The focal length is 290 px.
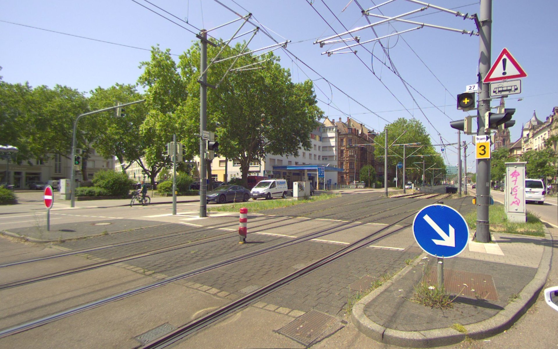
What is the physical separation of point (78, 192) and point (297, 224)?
70.3 feet

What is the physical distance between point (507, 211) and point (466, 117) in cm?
505

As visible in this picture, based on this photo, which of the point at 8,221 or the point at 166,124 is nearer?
the point at 8,221

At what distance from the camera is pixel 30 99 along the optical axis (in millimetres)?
42966

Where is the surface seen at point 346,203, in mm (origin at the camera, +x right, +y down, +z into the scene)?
(4012, 1594, 17497)

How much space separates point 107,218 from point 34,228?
2363 millimetres

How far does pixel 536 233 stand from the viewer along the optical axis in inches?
319

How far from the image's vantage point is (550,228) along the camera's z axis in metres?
9.30

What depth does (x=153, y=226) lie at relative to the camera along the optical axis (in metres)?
8.72

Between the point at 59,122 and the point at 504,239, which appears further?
the point at 59,122

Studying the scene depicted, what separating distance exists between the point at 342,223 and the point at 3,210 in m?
16.8

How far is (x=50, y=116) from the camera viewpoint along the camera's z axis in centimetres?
4367

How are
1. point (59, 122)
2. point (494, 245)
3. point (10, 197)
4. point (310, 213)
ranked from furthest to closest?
point (59, 122) > point (10, 197) > point (310, 213) > point (494, 245)

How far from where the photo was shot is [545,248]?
20.9 ft

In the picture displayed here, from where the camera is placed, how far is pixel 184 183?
31258mm

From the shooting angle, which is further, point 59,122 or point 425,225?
point 59,122

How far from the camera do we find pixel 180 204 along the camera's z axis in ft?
58.0

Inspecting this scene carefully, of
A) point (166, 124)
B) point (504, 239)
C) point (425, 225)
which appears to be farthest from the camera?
point (166, 124)

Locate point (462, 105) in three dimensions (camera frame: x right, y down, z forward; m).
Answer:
(4.66, -1.76, 7.36)

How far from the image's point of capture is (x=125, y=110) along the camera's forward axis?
52.4 m

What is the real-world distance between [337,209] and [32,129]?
52.1 metres

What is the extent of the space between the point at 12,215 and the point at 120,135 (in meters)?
39.9

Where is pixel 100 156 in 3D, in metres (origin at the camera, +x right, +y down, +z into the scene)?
(-46.46, -5.00, 73.51)
